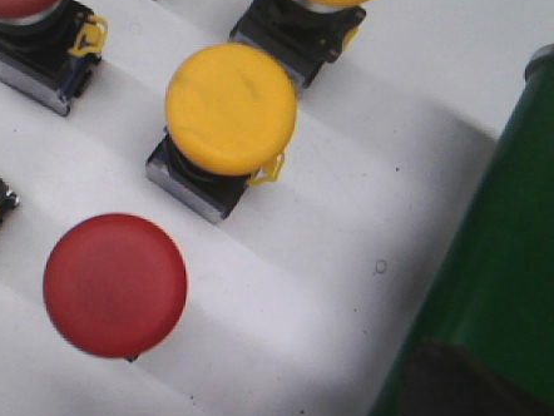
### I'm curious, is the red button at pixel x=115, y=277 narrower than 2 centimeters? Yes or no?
no

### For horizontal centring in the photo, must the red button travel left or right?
right

